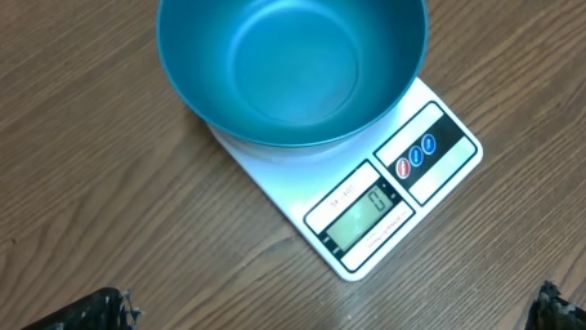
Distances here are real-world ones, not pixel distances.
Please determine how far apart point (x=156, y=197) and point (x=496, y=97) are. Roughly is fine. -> 0.29 meters
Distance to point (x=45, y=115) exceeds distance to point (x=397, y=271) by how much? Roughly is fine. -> 0.05 meters
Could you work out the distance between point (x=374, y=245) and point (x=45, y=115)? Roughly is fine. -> 0.29 meters
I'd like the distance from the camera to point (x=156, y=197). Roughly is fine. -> 0.34 meters
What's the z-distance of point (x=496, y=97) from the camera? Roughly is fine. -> 0.34 meters
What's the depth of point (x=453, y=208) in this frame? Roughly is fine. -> 0.32 meters
